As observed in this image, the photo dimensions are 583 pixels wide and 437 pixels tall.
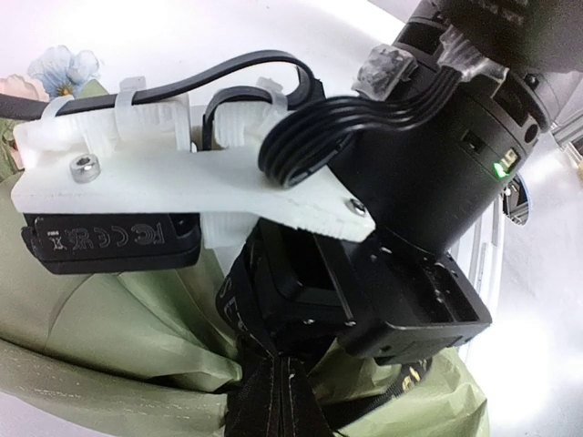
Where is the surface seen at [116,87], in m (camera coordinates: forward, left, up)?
(0.238, 0.152, 0.114)

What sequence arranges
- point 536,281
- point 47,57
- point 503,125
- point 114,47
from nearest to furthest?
1. point 503,125
2. point 47,57
3. point 114,47
4. point 536,281

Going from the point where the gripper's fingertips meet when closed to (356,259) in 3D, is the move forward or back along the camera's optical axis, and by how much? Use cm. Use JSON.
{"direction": "back", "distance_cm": 2.3}

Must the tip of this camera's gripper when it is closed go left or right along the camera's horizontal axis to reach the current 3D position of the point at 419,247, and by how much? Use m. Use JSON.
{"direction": "right", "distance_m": 0.038}

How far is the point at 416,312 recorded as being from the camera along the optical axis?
6.5cm

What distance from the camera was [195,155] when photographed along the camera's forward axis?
2.60 inches

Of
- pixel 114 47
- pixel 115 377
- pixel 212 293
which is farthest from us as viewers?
pixel 114 47

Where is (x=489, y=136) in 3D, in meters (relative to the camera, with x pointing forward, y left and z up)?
(0.063, -0.050, 0.019)

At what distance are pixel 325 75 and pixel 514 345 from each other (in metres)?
0.360

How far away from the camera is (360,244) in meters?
0.076

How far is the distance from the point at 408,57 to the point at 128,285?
0.440ft

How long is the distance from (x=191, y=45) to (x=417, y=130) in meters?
0.289

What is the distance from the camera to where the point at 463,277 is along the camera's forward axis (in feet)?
0.323

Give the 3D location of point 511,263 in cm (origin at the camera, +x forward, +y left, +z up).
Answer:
(28.2, -25.7, -5.7)

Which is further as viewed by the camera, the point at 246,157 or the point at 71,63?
the point at 71,63

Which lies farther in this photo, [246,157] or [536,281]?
[536,281]

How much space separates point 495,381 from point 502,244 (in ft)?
0.490

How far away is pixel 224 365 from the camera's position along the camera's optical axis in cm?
12.9

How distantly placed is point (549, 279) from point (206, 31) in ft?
1.713

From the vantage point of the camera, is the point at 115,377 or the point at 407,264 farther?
the point at 115,377

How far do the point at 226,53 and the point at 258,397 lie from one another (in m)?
0.308

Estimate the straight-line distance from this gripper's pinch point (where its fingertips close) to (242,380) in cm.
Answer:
4.9

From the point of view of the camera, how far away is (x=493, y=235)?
0.287 metres

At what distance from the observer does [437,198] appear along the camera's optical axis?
73 mm

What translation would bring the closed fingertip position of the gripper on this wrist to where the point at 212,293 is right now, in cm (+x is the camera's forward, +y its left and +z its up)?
(5.7, 3.6, 1.1)

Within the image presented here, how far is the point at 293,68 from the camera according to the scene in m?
0.303

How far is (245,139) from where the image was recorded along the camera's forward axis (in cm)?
7.1
